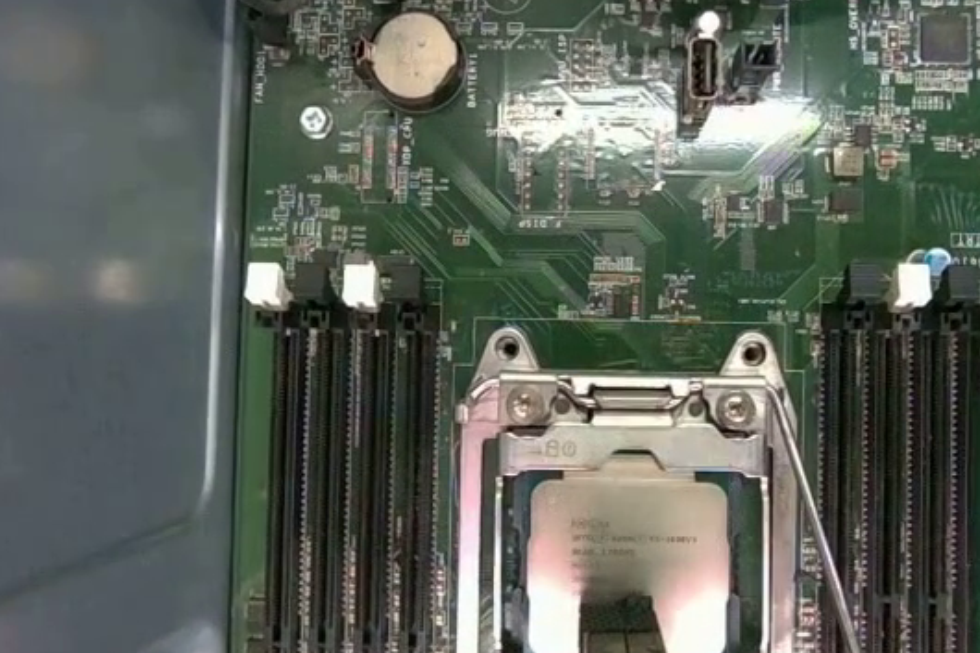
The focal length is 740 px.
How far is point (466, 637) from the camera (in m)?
0.165
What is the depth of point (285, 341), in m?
0.165
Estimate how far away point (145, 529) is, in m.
0.139
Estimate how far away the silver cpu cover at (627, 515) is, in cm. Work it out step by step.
Real size ≈ 7.5 cm
Endpoints: (458, 514), (795, 517)
Size in the image = √((795 − 458)² + (517 − 514)²) = 337 px
Depth = focal length × real size ÷ size in the image = 740 × 7.5 ÷ 337 = 16.5 cm
